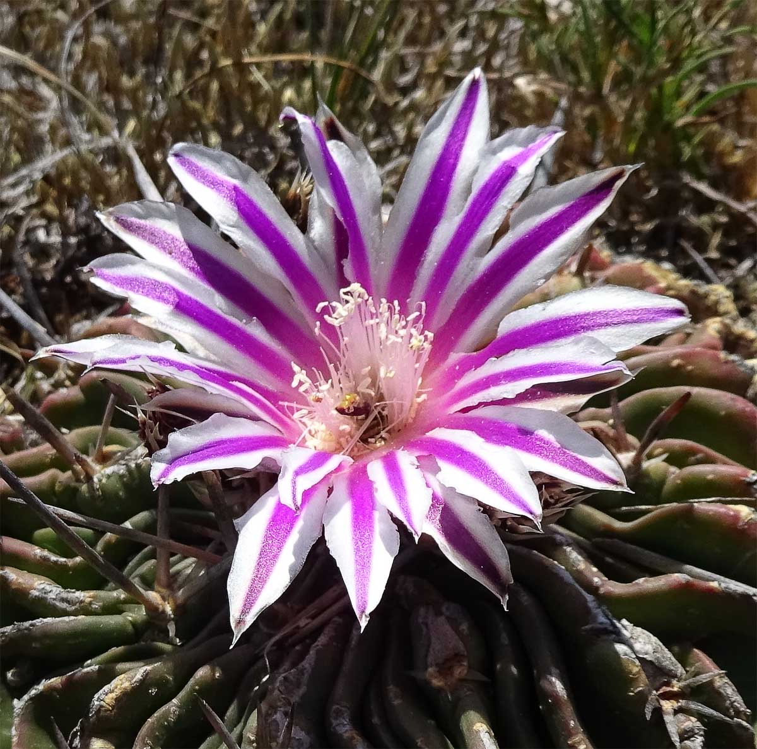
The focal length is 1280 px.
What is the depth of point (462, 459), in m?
0.065
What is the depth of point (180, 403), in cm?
6.7
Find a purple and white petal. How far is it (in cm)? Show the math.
Pixel: (175, 369)
Edges: (44, 348), (291, 419)
Span in pixels = √((291 - 44)² + (419 - 348)²) = 257 px
Physical span ≈ 1.4 cm
Distance from the camera = focal length · physical span / span in pixels = 1280 · 1.4 / 257 = 7.0 cm
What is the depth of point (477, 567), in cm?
6.3
